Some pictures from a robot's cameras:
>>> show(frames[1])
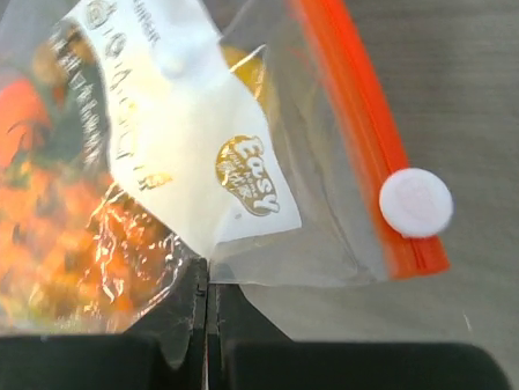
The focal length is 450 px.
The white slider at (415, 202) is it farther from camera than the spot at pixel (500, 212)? No
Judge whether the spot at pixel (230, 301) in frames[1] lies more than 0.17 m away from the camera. No
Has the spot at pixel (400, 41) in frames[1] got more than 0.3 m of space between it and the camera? No
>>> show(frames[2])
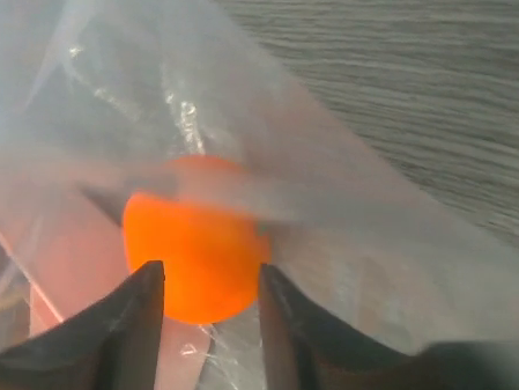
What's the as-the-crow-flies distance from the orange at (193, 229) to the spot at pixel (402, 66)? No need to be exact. 0.10 m
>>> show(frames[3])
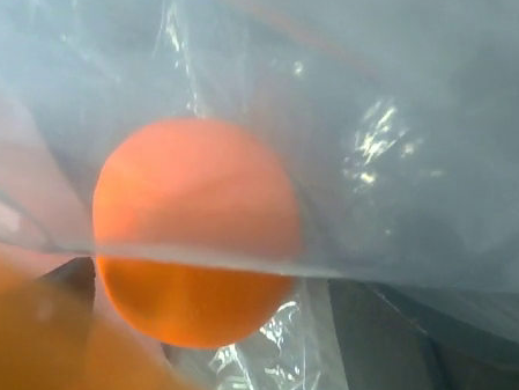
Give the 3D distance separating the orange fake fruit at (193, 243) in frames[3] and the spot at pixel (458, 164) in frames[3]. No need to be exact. 0.07 m
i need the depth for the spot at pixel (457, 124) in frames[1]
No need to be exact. 0.20 m
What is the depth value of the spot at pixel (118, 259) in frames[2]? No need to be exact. 0.26 m
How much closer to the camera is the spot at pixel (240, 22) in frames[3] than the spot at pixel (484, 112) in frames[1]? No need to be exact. 0.03 m
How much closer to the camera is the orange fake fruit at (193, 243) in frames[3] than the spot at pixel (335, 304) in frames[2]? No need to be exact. 0.09 m
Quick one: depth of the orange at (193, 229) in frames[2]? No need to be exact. 0.18 m
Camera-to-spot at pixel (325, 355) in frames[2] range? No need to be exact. 0.07 m
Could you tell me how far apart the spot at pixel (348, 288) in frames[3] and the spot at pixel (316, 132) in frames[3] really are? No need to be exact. 0.05 m
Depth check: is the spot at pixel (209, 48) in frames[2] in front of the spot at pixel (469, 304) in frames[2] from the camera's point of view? No
